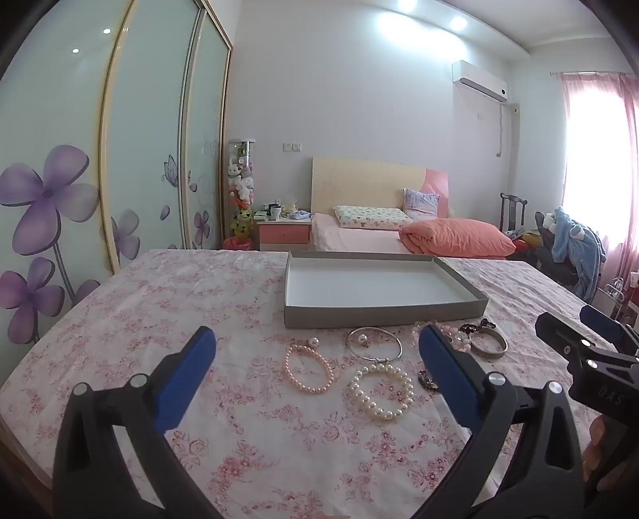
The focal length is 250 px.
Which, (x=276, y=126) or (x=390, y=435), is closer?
(x=390, y=435)

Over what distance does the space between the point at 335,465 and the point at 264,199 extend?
235.5 centimetres

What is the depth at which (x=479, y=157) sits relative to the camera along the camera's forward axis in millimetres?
2304

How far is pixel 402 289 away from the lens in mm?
422

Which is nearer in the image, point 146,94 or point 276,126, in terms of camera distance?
point 146,94

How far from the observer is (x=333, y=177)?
222.8 cm

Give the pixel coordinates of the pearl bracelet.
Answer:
(382, 393)

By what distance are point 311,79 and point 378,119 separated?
77.9cm

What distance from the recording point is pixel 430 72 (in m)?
1.911

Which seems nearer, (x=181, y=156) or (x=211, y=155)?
(x=181, y=156)

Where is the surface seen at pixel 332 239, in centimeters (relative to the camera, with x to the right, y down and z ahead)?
(9.3, -14.6, 168.2)

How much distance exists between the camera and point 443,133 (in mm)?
2188

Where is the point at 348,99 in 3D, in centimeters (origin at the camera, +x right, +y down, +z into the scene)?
(28.8, -157.9, 201.7)

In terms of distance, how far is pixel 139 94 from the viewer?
2.338ft

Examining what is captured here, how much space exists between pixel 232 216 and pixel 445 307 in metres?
2.191

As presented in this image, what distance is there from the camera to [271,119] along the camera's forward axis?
2035mm

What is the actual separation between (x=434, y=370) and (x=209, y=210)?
6.957 feet

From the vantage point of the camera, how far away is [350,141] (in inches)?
85.82
